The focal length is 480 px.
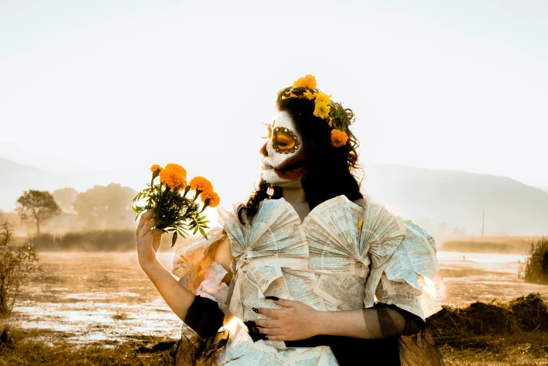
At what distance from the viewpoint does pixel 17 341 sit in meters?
6.03

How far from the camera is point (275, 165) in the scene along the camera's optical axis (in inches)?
96.3

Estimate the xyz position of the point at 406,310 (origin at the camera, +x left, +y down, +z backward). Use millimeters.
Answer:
(-595, 571, -2158)

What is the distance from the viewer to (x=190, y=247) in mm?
2449

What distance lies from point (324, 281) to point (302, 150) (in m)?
0.66

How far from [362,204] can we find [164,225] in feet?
3.17

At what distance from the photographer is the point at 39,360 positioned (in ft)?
18.0

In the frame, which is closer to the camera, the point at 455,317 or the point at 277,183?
the point at 277,183

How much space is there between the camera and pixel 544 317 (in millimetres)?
7836

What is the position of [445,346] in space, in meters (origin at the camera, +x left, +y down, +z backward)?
(-2.30, 2.20, -6.48)

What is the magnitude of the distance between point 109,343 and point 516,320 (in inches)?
239

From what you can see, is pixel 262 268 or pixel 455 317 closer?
pixel 262 268

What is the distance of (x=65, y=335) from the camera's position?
266 inches

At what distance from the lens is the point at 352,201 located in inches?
96.3

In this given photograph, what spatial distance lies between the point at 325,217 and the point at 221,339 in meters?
0.79

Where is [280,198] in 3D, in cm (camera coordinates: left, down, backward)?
(-3, 8, -241)

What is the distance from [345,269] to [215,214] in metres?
0.69

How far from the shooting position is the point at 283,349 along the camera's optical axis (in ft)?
7.11

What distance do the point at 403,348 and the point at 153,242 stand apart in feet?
4.42

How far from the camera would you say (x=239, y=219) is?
93.6 inches
